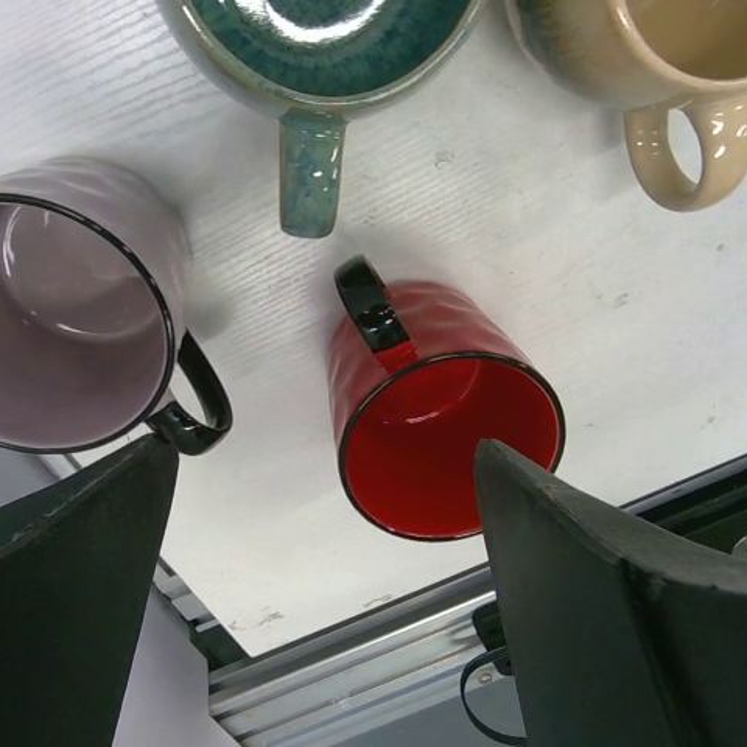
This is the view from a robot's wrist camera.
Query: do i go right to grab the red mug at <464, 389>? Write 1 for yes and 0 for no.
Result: 1
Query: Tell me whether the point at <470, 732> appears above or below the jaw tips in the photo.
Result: Below
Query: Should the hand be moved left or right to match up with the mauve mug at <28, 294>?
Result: Left
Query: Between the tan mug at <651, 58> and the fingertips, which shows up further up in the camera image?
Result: The tan mug at <651, 58>
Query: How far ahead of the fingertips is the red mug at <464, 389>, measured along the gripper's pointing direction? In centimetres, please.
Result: 11.3cm
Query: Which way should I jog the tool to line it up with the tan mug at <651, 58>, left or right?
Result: Right
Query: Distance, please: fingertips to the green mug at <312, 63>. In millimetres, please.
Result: 160mm
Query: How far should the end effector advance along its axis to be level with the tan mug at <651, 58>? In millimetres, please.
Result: 97mm
